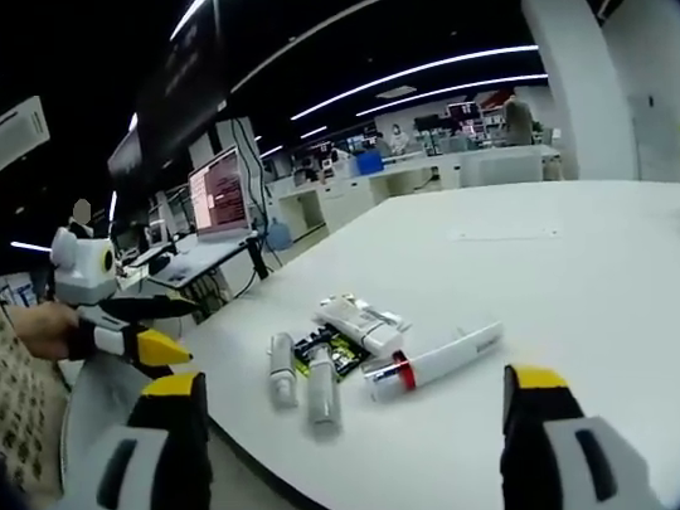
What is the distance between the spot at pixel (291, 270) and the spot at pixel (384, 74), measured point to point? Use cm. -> 477.0cm.
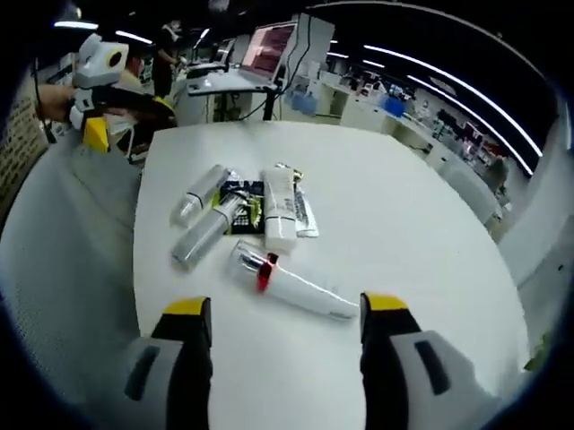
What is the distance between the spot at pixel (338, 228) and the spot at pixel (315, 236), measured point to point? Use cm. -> 4.9cm.
